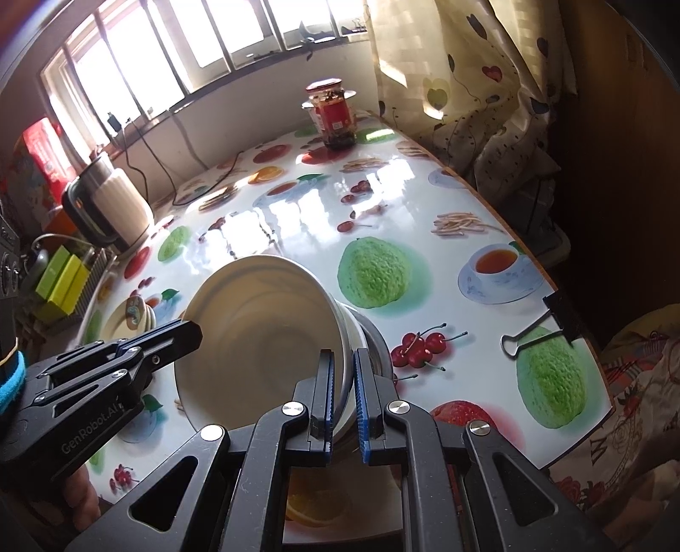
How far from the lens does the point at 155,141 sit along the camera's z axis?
0.511 meters

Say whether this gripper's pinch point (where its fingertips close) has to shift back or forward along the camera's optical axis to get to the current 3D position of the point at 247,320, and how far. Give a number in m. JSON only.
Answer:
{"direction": "forward", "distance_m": 0.032}

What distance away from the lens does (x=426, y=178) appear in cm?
32.4

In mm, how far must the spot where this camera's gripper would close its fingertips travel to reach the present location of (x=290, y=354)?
49

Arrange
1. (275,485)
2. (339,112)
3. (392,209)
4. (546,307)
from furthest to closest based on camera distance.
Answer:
(339,112)
(392,209)
(546,307)
(275,485)

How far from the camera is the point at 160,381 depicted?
9.57 inches

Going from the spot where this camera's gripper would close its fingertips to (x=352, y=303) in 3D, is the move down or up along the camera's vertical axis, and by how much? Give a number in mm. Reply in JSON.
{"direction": "up", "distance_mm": 22}

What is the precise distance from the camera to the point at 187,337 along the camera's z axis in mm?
134

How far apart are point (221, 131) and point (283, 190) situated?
38.4 centimetres

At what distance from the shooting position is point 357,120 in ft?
1.729

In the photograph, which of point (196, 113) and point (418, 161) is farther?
point (196, 113)

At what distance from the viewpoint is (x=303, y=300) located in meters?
0.149

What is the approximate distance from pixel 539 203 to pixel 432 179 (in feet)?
1.426

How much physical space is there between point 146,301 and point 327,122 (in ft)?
1.422

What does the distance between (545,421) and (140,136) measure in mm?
959

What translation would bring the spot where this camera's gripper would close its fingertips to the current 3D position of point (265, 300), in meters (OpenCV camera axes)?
(-0.046, -0.029, 0.026)

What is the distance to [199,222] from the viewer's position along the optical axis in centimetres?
42.1

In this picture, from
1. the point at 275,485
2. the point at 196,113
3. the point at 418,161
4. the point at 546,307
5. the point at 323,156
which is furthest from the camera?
the point at 196,113

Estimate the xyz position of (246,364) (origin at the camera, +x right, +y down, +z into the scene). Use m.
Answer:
(-0.062, 0.051, 0.161)

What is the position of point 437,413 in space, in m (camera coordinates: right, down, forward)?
(0.072, 0.092, 0.167)

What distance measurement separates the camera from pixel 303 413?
2.92 inches

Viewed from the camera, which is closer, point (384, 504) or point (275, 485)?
point (275, 485)

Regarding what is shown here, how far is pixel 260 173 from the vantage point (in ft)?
1.540

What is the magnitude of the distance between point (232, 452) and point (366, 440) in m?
0.040

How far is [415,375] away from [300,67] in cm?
70.3

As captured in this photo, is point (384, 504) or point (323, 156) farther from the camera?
point (323, 156)

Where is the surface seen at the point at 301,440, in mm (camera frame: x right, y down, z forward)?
(-11, 45, 67)
